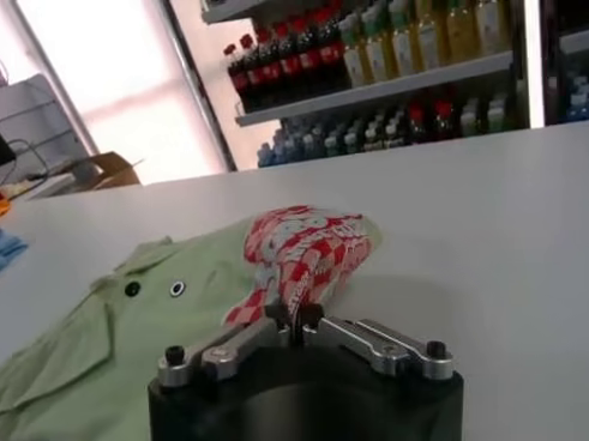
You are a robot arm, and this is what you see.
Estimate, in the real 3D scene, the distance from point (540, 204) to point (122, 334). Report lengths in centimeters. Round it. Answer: Estimated: 35 centimeters.
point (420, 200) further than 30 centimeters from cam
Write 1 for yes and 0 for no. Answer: 1
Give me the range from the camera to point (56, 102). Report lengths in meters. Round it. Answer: Close to 2.85 meters.
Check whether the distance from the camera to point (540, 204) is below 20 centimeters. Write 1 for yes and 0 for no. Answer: 0
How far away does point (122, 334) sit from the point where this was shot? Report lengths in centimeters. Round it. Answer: 31 centimeters from the camera.
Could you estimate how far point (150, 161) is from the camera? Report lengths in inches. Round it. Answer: I'd estimate 110 inches.
